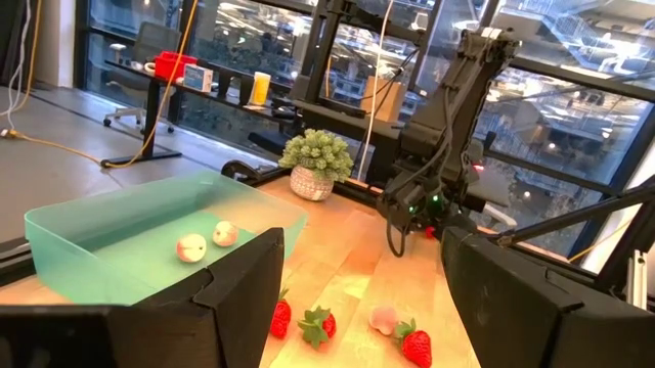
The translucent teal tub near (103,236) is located 38.0 centimeters from the end effector's fingertips.
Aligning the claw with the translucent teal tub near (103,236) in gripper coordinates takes 27.0 centimeters left and 12.5 centimeters down.
